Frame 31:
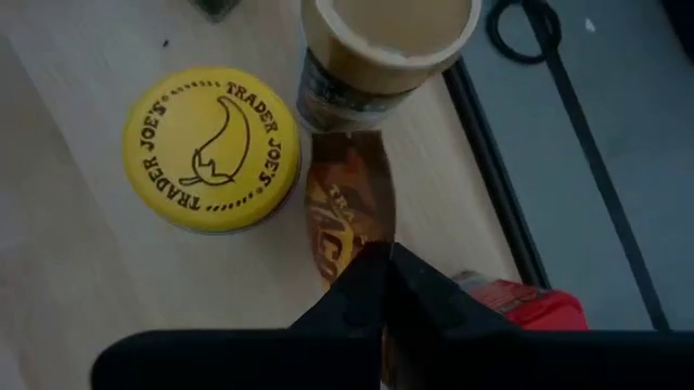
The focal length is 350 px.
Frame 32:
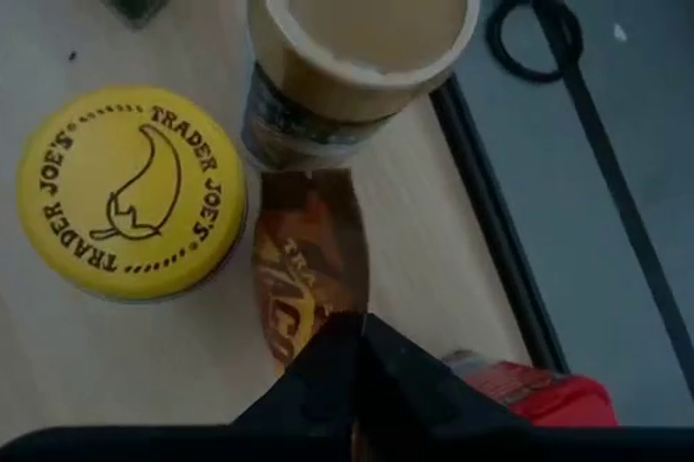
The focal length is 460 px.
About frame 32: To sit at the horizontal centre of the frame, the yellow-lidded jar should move right.
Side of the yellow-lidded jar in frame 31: left.
